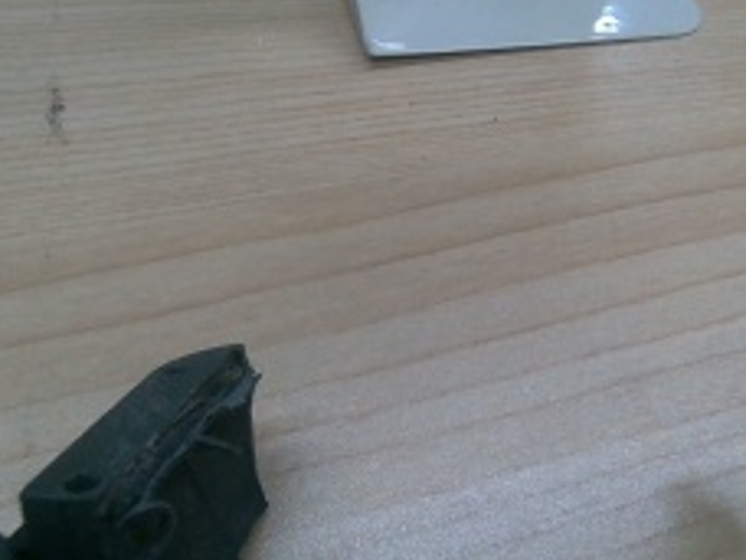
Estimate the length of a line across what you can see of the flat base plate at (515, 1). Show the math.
Physical size ≈ 8.4 cm
Opposite edges: (355, 6), (698, 6)
Size in pixels = 698 - 355 = 343 px
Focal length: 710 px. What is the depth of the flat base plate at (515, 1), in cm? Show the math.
Distance = focal length × physical size / size in pixels = 710 × 8.4 / 343 = 17.4 cm
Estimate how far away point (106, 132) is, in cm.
13.6
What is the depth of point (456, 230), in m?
0.133
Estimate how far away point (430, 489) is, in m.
0.109
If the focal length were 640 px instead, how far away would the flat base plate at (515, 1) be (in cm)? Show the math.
Distance = focal length × physical size / size in pixels = 640 × 8.4 / 343 = 15.7 cm
